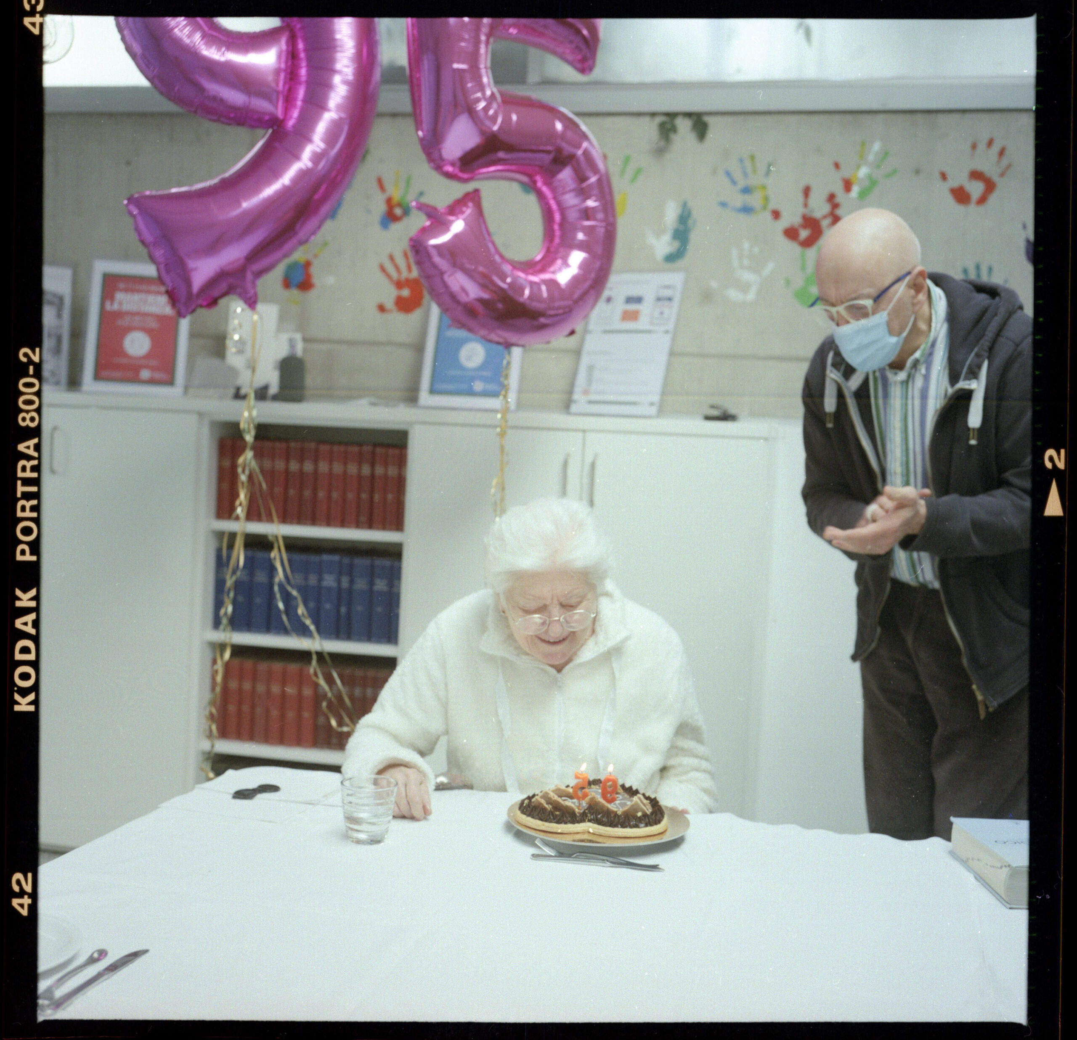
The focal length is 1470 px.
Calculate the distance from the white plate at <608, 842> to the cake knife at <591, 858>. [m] approx 0.04 meters
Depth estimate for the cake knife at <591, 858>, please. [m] 2.33 meters, roughly.
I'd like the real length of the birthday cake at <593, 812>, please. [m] It comes to about 0.24 meters.
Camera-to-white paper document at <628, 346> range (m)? The camera is 2.60 meters from the white paper document at <628, 346>.
